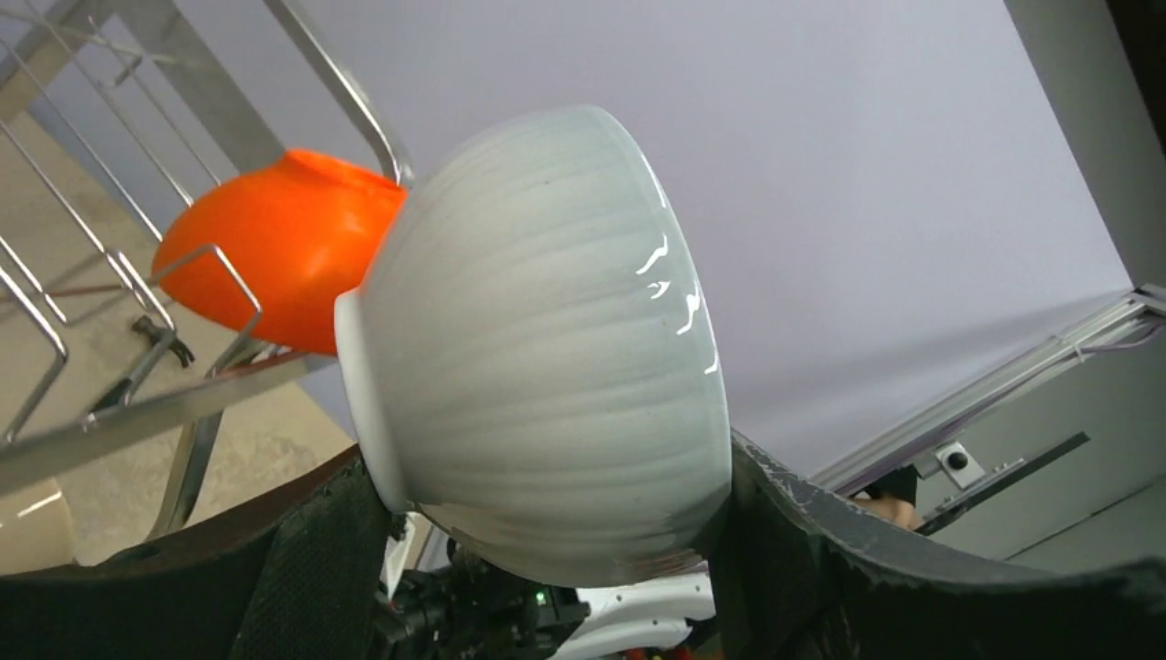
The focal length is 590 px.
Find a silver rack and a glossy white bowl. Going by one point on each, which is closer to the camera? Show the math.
Silver rack: pixel (253, 367), depth ≈ 19.8 cm
Glossy white bowl: pixel (532, 365), depth ≈ 9.9 cm
Comparison: 9.9 < 19.8
Closer: glossy white bowl
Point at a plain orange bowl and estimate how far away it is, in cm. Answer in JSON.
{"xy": [297, 219], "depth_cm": 20.6}
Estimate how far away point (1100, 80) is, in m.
1.430
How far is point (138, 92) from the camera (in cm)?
68.0
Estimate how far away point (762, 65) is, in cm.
65.7
